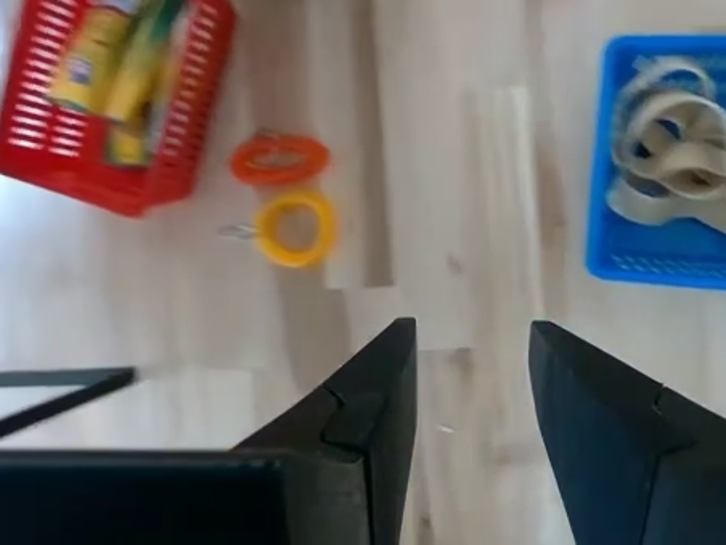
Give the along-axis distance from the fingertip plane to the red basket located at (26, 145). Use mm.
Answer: Roughly 229 mm
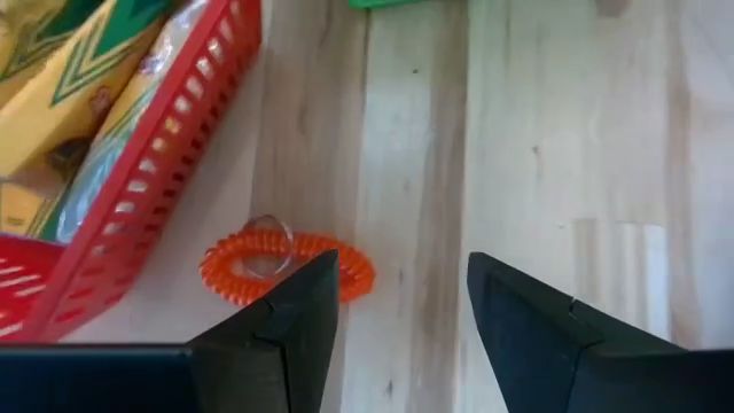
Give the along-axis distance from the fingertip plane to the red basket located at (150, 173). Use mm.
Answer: Roughly 16 mm
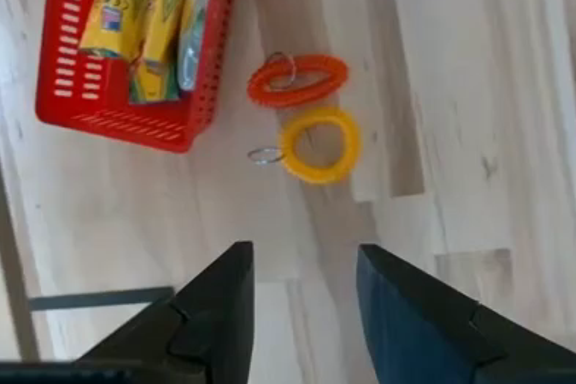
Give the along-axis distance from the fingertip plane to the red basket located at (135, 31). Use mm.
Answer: Roughly 217 mm
